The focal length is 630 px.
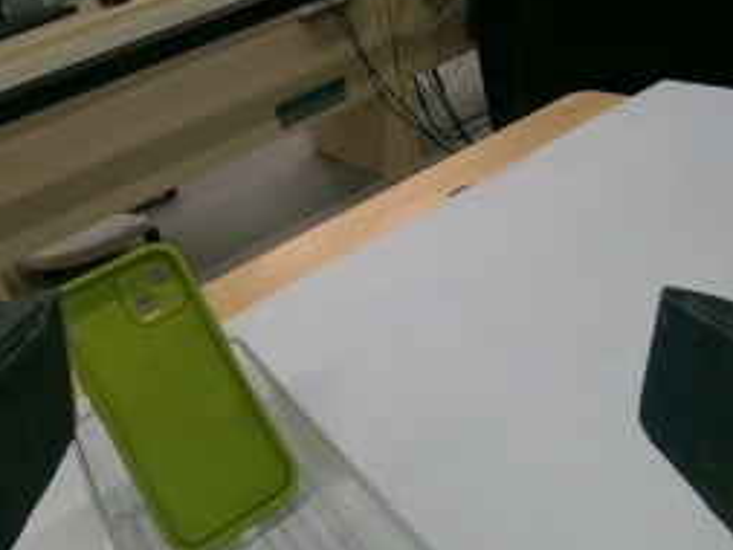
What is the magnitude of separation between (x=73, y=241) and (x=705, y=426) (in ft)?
6.499

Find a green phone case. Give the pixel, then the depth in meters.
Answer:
(175, 403), 0.319 meters

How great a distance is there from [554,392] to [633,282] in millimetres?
113

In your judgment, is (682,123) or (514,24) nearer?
(682,123)

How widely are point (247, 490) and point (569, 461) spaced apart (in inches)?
6.47

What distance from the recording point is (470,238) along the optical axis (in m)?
0.512

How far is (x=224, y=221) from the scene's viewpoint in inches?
77.99

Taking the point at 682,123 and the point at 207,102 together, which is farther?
the point at 207,102

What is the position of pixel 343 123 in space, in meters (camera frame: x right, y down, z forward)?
(-0.080, -0.488, 2.025)

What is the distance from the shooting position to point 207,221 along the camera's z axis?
2002 mm

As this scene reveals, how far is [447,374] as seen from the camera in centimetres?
39.4

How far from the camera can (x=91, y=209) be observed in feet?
4.577

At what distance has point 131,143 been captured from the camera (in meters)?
1.390

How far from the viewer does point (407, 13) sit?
5.379ft

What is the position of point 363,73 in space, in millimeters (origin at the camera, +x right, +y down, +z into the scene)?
(-12, -526, 1654)

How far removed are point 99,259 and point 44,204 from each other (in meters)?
0.755

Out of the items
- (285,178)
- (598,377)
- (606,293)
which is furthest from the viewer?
(285,178)

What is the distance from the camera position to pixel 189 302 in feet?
1.087
